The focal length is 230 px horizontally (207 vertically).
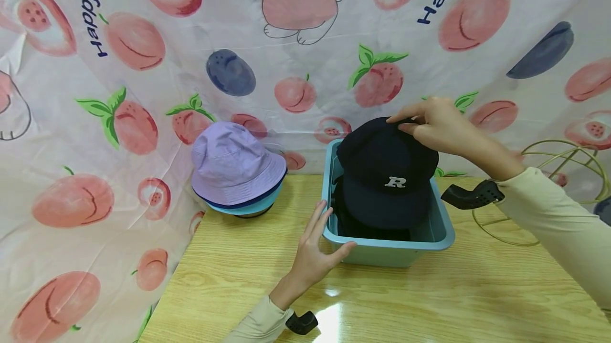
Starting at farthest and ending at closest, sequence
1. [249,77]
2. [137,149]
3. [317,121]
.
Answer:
[317,121]
[249,77]
[137,149]

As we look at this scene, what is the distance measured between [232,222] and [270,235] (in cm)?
12.3

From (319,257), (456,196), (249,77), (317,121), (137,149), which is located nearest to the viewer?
(456,196)

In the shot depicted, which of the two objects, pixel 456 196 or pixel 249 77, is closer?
pixel 456 196

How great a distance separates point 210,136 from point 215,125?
35mm

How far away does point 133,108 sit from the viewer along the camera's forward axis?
1.396 ft

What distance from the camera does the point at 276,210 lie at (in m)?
0.661

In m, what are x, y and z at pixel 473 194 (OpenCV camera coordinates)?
(0.209, 0.030, 0.282)

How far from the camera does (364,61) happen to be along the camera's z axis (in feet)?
1.449

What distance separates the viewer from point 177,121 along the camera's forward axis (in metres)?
0.569

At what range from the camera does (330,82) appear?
48.3 centimetres

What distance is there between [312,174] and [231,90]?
37.0cm

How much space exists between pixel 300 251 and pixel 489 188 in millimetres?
292

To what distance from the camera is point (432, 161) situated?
1.301ft

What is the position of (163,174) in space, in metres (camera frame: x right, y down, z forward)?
(-0.306, 0.006, 0.498)

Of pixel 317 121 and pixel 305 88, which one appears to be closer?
pixel 305 88

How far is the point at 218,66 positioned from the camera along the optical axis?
46.7 cm

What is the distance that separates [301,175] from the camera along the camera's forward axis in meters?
0.760

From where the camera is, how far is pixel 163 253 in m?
0.516

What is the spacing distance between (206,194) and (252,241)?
17.9cm

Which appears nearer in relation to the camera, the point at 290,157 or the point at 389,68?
the point at 389,68

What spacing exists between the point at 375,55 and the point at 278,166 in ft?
1.083

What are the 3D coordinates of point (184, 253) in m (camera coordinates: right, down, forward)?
(-0.305, 0.229, 0.586)
